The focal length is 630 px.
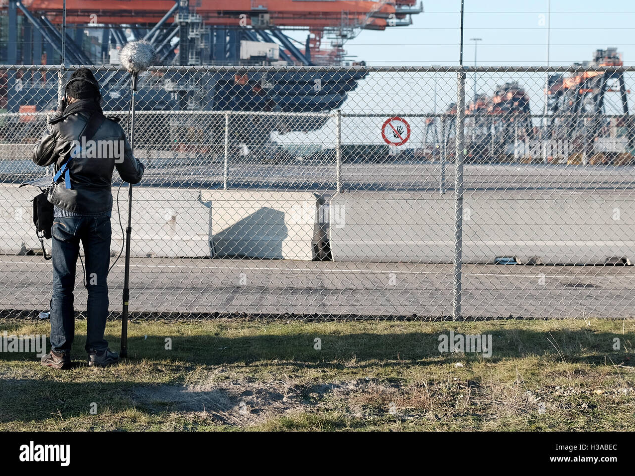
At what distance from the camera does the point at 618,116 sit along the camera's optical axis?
29.1ft

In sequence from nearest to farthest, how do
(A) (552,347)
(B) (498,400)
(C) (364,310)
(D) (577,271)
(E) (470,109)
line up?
(B) (498,400) → (A) (552,347) → (C) (364,310) → (D) (577,271) → (E) (470,109)

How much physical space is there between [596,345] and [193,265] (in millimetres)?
5661

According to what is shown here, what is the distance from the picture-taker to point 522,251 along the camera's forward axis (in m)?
9.25

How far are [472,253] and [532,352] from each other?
425 centimetres

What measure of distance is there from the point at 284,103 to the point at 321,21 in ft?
30.1

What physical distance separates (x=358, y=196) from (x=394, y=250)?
3.36 ft

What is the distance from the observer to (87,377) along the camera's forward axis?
450cm

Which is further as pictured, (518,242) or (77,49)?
(77,49)

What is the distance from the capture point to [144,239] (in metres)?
9.65

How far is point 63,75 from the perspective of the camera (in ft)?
20.0

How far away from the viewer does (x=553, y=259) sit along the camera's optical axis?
9137mm

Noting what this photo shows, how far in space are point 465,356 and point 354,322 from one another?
1.36m

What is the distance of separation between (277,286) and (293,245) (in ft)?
5.89

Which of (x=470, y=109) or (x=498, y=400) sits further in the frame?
(x=470, y=109)

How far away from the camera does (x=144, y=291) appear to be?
7.53m

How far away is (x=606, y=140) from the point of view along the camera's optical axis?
39.6ft

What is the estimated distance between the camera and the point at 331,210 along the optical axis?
9469 millimetres

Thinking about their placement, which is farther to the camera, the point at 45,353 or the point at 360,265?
the point at 360,265

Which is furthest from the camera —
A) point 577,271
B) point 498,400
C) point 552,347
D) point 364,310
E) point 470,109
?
point 470,109

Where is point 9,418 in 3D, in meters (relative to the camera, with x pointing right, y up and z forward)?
(-1.83, -1.07, 3.75)

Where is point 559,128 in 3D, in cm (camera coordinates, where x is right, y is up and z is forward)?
(586, 266, 1528)

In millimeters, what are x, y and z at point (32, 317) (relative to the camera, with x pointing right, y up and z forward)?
(-2775, -773, 6132)
